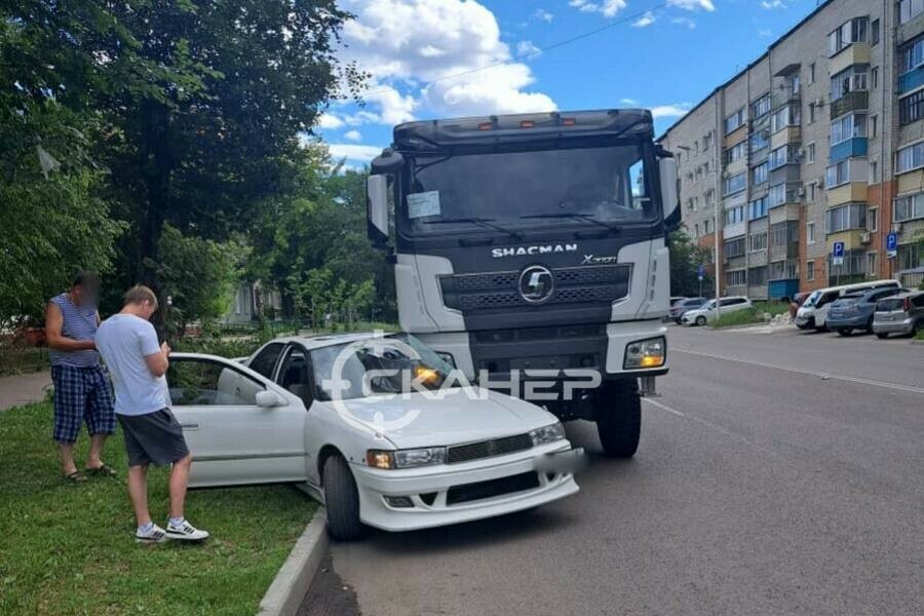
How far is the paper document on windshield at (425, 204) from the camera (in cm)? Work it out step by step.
Edges: (407, 206), (440, 203)
Real span ≈ 28.8 cm
Apparent span = √((440 − 407)² + (206 − 203)²) = 33 px
Focal length ≈ 780 px
Depth = focal length × real span ÷ apparent span = 780 × 28.8 ÷ 33 = 680.7 cm
